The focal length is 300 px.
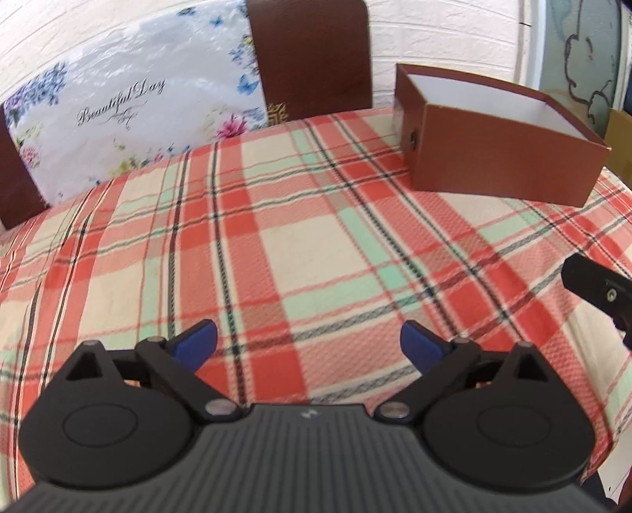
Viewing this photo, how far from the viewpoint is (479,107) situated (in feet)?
1.182

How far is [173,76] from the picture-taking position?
369 mm

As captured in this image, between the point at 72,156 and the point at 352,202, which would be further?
the point at 72,156

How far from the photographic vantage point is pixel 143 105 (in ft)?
1.250

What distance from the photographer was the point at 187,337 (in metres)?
0.109

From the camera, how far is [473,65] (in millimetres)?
505

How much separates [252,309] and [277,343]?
36 mm

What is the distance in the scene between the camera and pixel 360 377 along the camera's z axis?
6.88 inches

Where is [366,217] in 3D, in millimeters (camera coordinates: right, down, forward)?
(58, -37, 285)

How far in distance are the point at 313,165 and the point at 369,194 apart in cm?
9.1

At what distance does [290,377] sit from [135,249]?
22.1 cm

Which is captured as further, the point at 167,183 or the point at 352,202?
the point at 167,183

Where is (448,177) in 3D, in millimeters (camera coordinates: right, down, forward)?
(152, -83, 283)

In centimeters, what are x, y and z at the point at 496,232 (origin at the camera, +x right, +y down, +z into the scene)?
(19.0, -2.2, 25.2)

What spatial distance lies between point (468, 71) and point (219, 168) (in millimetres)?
601

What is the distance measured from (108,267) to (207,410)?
0.286 meters

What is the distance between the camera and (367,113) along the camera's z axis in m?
0.463

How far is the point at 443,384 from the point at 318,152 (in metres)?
0.361

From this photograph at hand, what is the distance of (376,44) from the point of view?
1.451 feet

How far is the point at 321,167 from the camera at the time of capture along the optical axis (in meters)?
0.356

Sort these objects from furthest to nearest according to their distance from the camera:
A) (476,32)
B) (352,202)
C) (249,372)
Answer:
1. (476,32)
2. (352,202)
3. (249,372)

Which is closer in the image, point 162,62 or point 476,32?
point 162,62

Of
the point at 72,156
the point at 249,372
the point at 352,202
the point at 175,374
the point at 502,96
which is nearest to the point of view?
the point at 175,374
